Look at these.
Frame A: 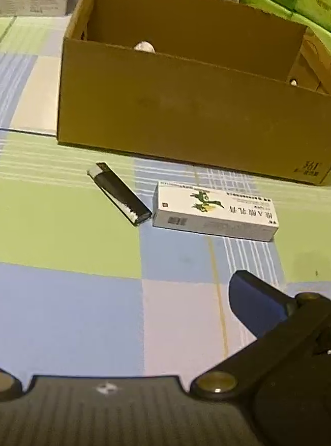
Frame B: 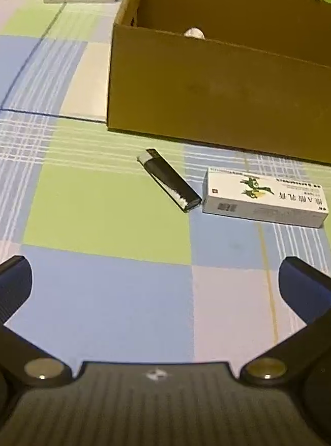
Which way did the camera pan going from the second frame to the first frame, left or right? Right
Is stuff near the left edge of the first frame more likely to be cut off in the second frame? No
